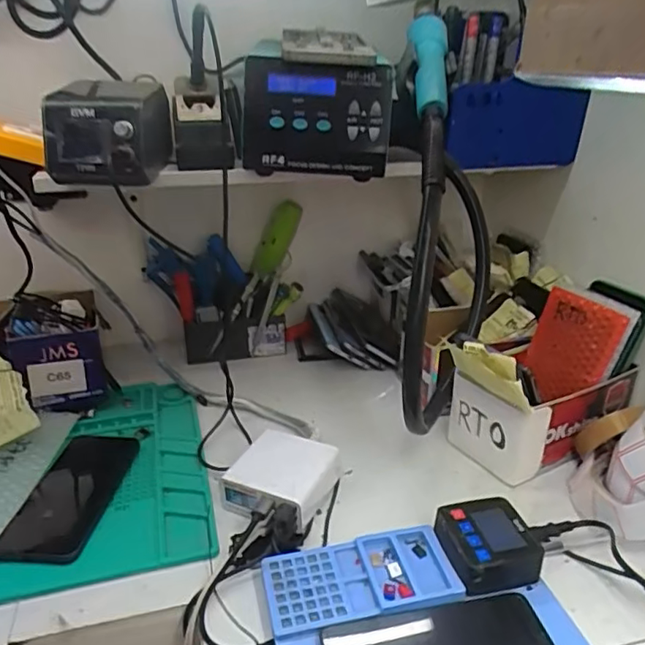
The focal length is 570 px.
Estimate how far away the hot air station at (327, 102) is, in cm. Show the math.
Edges: (242, 110), (391, 110)
Physical span ≈ 16.0 cm
Apparent span = 391 - 242 = 149 px
Depth = focal length * physical span / apparent span = 570 * 16.0 / 149 = 61.2 cm
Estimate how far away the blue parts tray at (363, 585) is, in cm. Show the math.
Edges: (268, 611), (452, 566)
Physical span ≈ 15.2 cm
Apparent span = sqrt((452 - 268)^2 + (611 - 566)^2) = 189 px
Depth = focal length * physical span / apparent span = 570 * 15.2 / 189 = 45.8 cm
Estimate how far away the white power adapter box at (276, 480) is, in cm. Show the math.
Edges: (233, 464), (331, 493)
Physical span ≈ 9.8 cm
Apparent span = sqrt((331 - 233)^2 + (493 - 464)^2) = 102 px
Depth = focal length * physical span / apparent span = 570 * 9.8 / 102 = 54.8 cm
